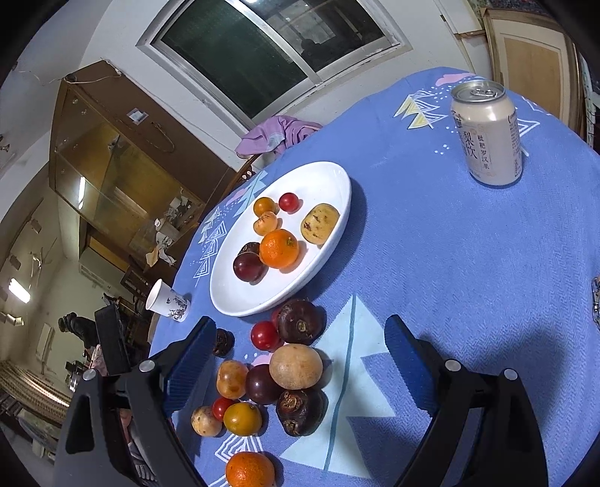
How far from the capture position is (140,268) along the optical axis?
5.845 ft

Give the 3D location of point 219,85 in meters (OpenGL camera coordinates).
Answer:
(-0.542, 1.116, -1.144)

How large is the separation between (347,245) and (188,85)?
1501 mm

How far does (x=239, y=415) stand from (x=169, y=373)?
0.15 metres

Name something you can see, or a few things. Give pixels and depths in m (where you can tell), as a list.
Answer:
- plate (326,180): 0.317 m
- drink can (487,135)

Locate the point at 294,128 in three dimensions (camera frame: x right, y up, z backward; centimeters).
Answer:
(-3.4, 57.5, -93.5)

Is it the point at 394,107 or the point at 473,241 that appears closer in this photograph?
the point at 473,241

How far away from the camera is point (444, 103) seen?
0.845 ft

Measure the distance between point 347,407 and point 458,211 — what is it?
197 millimetres

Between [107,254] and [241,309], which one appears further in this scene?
[107,254]

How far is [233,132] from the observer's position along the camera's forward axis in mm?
1285

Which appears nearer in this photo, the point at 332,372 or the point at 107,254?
the point at 332,372

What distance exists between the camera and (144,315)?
1.89m

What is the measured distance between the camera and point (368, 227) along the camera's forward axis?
0.24m

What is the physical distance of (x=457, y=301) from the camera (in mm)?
141

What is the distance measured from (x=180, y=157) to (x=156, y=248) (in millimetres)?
768

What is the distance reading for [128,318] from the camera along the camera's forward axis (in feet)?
8.88

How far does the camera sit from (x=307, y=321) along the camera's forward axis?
19.9cm
